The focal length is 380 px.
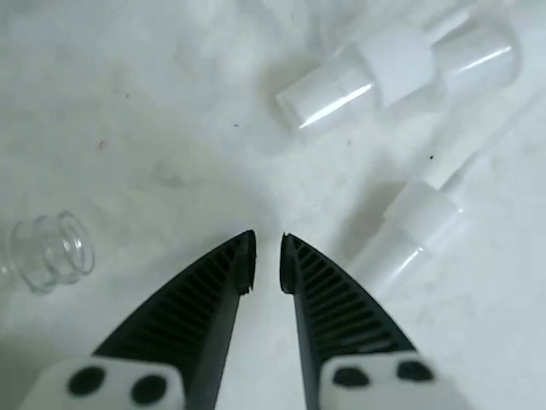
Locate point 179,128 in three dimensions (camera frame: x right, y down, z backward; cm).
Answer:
(-3.4, -2.5, -12.7)

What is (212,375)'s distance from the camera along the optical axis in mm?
94

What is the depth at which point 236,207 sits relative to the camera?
136 millimetres

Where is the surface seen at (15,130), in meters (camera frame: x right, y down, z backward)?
(-0.083, -0.023, -0.120)

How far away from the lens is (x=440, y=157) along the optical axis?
0.468 ft

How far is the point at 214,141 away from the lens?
0.426 feet

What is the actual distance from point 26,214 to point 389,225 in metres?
0.120

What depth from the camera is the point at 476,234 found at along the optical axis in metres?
0.152

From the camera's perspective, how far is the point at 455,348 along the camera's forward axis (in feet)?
0.531

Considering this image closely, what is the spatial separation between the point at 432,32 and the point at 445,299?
10.1 cm

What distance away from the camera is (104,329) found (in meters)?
0.137

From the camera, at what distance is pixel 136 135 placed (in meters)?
0.126

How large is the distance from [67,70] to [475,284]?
167 millimetres

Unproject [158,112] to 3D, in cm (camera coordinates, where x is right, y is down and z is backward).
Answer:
(-4.0, -3.0, -12.6)

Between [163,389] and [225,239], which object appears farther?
[225,239]

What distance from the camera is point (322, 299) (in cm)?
10.1

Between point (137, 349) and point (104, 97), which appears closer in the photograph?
point (137, 349)

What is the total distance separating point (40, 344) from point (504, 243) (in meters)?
0.178
